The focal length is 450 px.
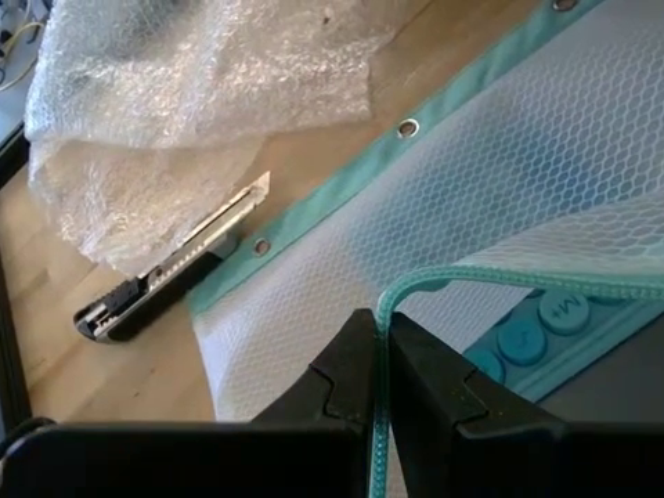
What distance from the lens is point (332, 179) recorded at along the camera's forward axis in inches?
10.49

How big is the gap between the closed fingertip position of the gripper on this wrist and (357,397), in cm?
4.6

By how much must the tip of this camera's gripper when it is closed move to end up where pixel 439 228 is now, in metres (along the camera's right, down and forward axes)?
(0.042, -0.030, 0.111)

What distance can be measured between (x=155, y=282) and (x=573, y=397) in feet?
0.759

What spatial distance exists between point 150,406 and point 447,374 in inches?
9.52

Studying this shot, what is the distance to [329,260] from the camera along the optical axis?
242mm

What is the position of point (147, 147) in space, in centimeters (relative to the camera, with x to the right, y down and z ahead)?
(-13.8, -7.6, 33.5)

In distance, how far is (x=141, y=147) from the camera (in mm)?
339

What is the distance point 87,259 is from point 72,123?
0.119 metres

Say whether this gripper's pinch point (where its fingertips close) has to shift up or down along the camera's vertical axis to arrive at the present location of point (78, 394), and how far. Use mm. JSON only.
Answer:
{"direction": "down", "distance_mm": 76}

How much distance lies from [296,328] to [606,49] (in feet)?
0.679

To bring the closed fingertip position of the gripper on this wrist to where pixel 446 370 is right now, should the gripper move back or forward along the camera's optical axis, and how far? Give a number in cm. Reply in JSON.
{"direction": "back", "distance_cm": 3.7}

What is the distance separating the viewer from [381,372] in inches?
3.51

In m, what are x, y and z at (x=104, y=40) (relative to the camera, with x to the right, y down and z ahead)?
(-0.194, -0.178, 0.381)

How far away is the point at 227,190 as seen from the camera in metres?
0.300

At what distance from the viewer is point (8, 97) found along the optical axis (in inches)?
91.62

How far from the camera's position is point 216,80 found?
31.9cm

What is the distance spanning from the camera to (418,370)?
73 mm

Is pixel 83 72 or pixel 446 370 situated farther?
pixel 83 72

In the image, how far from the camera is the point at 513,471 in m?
0.042

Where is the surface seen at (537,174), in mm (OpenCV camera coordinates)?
(96, -35, 209)

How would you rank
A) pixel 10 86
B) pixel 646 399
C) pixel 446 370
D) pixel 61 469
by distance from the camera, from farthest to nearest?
pixel 10 86
pixel 646 399
pixel 446 370
pixel 61 469

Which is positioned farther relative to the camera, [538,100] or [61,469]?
[538,100]

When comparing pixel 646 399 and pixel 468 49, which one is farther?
pixel 468 49

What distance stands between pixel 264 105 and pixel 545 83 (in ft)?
0.581

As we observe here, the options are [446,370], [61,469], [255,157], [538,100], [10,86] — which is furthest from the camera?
[10,86]

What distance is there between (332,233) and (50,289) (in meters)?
0.240
